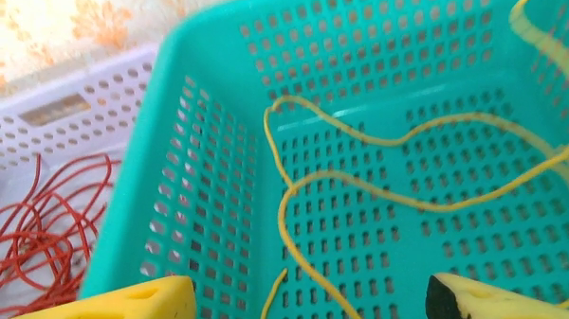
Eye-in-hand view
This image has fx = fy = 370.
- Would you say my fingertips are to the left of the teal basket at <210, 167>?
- No.
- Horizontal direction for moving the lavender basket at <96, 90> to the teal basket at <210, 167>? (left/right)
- Right.
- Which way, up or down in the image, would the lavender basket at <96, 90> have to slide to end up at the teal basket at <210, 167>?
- Down.
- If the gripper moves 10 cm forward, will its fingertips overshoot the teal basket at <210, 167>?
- No.
